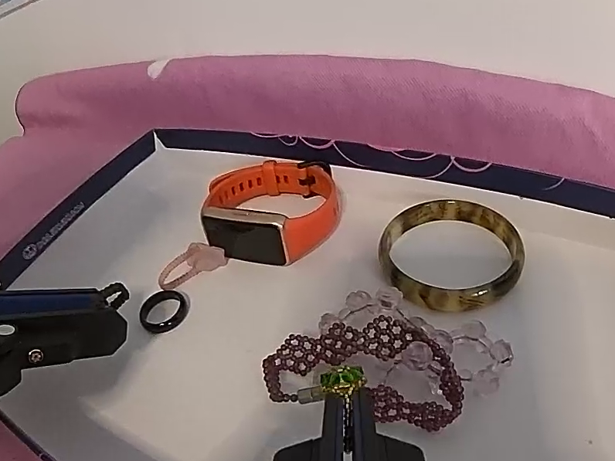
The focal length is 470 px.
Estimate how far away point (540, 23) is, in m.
0.22
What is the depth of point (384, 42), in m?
0.27
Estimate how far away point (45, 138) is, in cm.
40.4
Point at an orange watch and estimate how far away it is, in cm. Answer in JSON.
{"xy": [247, 235], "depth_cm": 20.3}
